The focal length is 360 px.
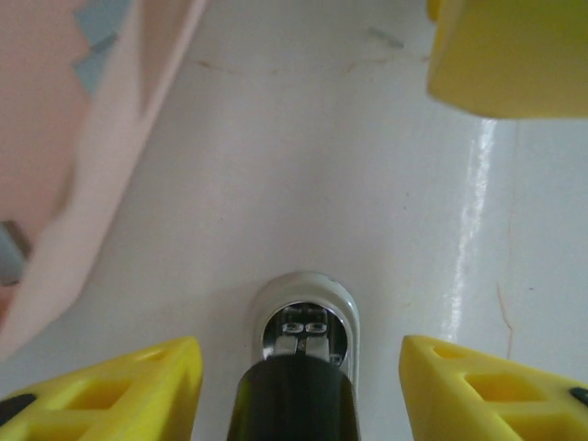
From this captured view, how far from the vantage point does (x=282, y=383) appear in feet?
0.238

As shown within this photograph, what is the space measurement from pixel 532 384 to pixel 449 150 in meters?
0.074

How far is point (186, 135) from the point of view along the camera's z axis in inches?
4.74

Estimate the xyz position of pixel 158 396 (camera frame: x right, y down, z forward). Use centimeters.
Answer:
(-2.6, 3.3, 6.8)

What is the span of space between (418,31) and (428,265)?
0.248 feet

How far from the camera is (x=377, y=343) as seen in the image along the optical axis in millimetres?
126

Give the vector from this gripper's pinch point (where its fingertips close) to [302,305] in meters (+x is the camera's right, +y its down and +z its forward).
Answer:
(0.001, -0.007, 0.025)

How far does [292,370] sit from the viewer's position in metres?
0.075

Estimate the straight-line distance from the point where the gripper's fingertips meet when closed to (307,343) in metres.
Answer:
0.013

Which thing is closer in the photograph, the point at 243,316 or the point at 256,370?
the point at 256,370

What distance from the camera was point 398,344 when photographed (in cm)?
12.5

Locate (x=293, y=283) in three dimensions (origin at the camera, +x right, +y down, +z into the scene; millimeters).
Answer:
(0, 21, 121)

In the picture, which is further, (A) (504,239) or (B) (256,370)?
(A) (504,239)

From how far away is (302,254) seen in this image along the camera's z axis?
4.85 inches

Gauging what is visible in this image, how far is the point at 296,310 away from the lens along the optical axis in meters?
0.118

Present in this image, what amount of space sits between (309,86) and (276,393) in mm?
90

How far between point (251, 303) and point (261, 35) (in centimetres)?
8.9

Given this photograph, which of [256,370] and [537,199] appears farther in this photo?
[537,199]

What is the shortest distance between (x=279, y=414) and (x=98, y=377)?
0.037m

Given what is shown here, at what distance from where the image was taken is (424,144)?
0.117 meters

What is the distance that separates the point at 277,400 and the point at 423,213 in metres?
0.078

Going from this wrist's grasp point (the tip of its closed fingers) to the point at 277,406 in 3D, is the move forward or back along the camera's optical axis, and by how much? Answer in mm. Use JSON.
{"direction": "back", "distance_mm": 25}

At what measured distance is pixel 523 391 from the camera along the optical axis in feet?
0.220

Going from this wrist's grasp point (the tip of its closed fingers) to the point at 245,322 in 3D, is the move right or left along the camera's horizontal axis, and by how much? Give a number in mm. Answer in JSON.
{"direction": "left", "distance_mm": 19}

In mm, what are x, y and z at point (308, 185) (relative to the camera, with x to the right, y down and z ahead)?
(5, -12, 121)
